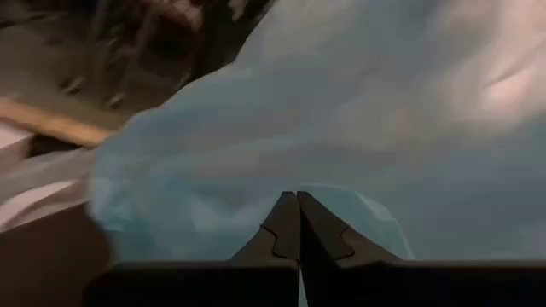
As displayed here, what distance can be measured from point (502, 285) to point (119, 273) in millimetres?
49

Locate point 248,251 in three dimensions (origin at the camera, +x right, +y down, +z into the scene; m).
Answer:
(-0.006, 0.021, 0.061)

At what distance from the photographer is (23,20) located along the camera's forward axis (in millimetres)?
2453

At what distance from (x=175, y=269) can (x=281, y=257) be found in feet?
0.10

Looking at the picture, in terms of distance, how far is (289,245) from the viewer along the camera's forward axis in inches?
2.53

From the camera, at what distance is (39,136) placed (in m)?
0.54

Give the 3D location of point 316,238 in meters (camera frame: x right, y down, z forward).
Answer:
(0.011, 0.022, 0.073)

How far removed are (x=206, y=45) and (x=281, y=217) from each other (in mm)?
493

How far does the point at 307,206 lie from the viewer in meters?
0.09

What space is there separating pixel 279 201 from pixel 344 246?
0.110 feet

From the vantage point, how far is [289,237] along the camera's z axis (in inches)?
2.68

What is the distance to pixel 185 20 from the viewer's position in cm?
225.1

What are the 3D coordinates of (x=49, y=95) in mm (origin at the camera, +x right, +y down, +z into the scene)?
(-1687, -450, 2048)

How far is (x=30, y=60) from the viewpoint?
7.352 ft

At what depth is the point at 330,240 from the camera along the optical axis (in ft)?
0.22

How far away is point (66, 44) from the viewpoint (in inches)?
99.59
